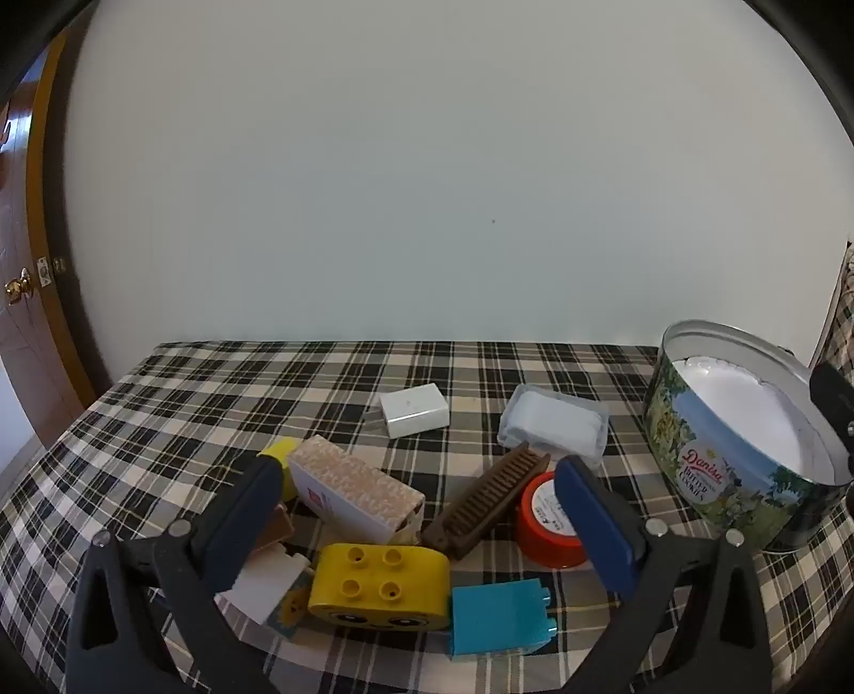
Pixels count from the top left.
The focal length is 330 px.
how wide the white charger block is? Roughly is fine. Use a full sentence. From the image, the width of the white charger block is estimated at 50 mm.
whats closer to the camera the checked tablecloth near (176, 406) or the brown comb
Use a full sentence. Of the brown comb and the checked tablecloth, the one nearer the lens is the brown comb.
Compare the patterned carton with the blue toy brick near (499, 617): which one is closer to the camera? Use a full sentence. Of the blue toy brick near (499, 617) and the patterned carton, the one nearer the lens is the blue toy brick.
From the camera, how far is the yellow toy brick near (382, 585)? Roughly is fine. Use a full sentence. The yellow toy brick near (382, 585) has a depth from the camera of 105 mm.
